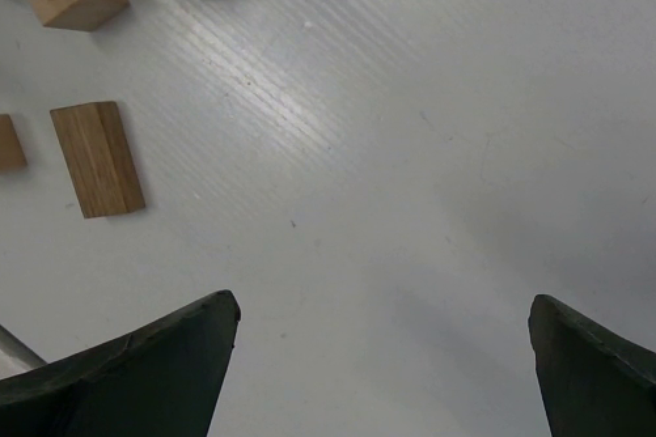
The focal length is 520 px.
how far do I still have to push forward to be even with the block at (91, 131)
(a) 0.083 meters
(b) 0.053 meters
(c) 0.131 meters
(c)
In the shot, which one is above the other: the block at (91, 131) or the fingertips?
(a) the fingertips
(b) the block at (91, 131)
(b)
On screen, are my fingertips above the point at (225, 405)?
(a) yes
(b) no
(a)
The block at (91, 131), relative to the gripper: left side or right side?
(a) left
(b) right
(a)
